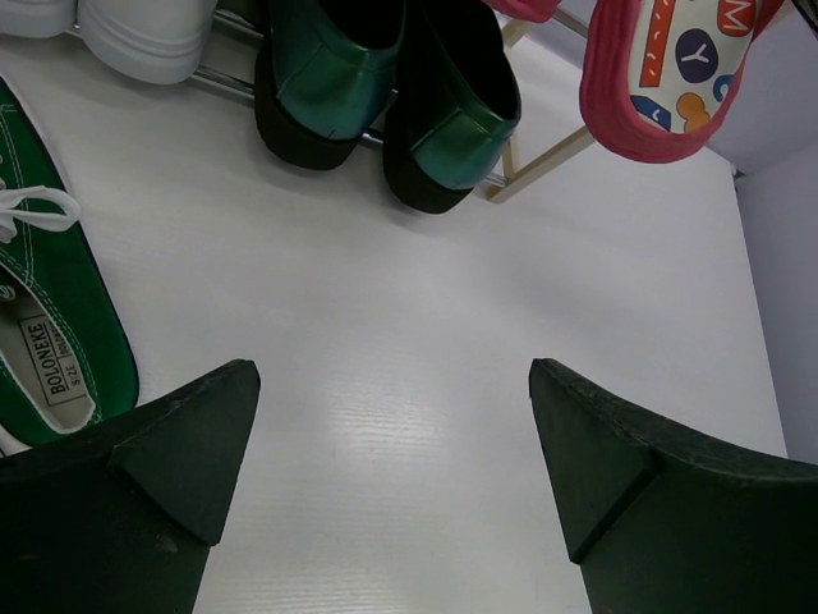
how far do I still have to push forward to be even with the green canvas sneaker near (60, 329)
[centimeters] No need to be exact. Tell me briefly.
The green canvas sneaker near (60, 329) is 7 cm ahead.
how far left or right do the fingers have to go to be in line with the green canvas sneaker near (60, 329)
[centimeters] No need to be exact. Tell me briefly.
Looks like 17 cm left.
